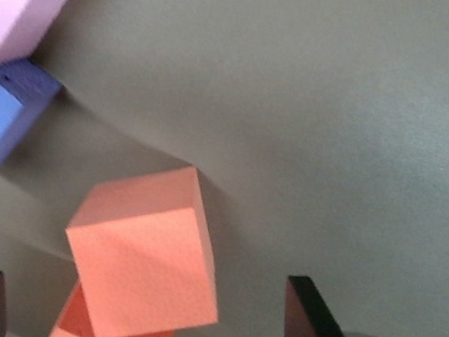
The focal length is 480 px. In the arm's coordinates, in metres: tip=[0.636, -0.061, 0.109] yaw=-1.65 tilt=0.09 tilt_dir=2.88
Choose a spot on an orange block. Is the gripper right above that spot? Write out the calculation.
Orange block: pixel (138, 231)
Spot straight below the gripper: (155, 235)
Gap right in the picture ≈ -0.007 m
Gap up in the picture ≈ 0.002 m
Picture right, in the arm's axes = (cos(yaw), sin(yaw)) = (cos(-1.65), sin(-1.65)) = (-0.079, -0.997)
Picture up, in the arm's axes = (-sin(yaw), cos(yaw)) = (0.997, -0.079)
Move = gap right * picture right + gap up * picture up = -0.007 * (-0.079, -0.997) + 0.002 * (0.997, -0.079) = (0.003, 0.007) m
New position = tip + move = (0.636, -0.061) + (0.003, 0.007) = (0.639, -0.054) m
Distance to move = sqrt(0.003^2 + 0.007^2) = 0.008 m
Lined up (within 0.02 m)? 0.008 < 0.02, so yes
